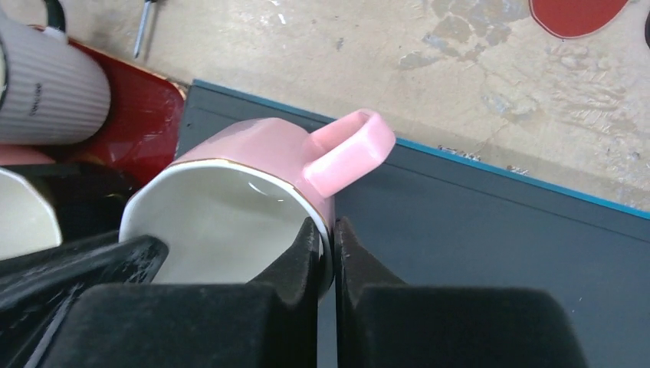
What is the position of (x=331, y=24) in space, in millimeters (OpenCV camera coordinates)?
(0, -137, 277)

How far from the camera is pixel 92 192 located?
0.751ft

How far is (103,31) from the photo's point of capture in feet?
0.951

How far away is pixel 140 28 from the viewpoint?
28.7 centimetres

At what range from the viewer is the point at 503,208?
0.805 ft

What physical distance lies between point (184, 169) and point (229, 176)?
0.046 metres

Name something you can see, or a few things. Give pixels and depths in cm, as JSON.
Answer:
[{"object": "pink cup", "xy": [253, 146], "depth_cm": 13.0}]

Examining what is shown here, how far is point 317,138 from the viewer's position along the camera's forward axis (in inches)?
6.25

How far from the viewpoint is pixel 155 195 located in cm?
12.5

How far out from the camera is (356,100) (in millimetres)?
284

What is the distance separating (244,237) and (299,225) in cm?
2.8

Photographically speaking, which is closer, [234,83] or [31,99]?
[31,99]

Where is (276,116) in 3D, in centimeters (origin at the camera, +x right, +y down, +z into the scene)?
(-4.1, -5.4, 24.6)

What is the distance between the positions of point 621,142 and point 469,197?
14.9 cm

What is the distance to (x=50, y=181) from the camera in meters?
0.202

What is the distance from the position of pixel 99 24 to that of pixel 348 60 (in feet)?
0.727

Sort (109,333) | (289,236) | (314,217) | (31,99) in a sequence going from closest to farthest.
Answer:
(109,333) → (314,217) → (289,236) → (31,99)

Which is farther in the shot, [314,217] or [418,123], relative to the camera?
[418,123]
